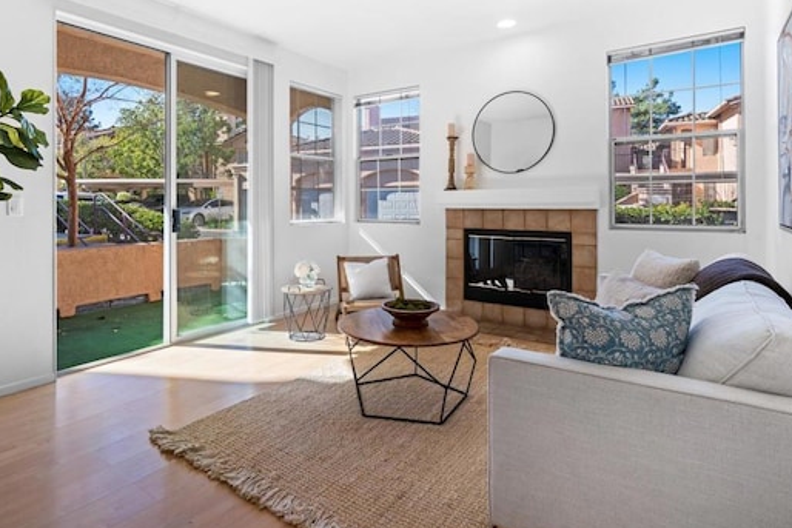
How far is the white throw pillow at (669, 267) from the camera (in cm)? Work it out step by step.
Opposite edges: (633, 264), (694, 277)
Actual size ≈ 35.4 cm
Size in pixels = √((694 − 633)² + (277 − 264)²) = 62 px
Focal length ≈ 500 px
Distance from the camera = focal length × actual size / size in pixels = 500 × 35.4 / 62 = 285.5 cm
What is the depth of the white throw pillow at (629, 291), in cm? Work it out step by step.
Opposite edges: (597, 288), (662, 291)
Actual size ≈ 37.1 cm
Size in pixels = √((662 − 597)² + (291 − 288)²) = 65 px
Distance from the camera = focal length × actual size / size in pixels = 500 × 37.1 / 65 = 285.4 cm
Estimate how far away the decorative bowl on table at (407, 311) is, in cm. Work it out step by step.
Opposite edges: (382, 306), (439, 309)
Actual size ≈ 31.1 cm
Size in pixels = √((439 − 382)² + (309 − 306)²) = 57 px
Distance from the camera = focal length × actual size / size in pixels = 500 × 31.1 / 57 = 272.8 cm
